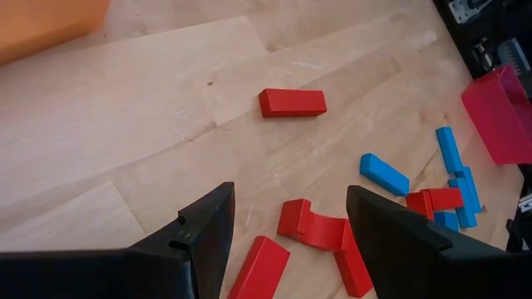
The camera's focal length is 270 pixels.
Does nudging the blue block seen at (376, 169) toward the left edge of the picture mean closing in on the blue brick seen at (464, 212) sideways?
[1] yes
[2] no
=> [2] no
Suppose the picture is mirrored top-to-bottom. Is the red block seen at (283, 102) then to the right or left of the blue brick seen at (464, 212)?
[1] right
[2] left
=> [2] left
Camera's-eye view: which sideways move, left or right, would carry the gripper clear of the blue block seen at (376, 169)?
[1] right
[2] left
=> [2] left
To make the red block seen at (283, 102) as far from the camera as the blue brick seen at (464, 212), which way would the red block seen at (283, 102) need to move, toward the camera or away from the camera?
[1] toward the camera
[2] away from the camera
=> [2] away from the camera
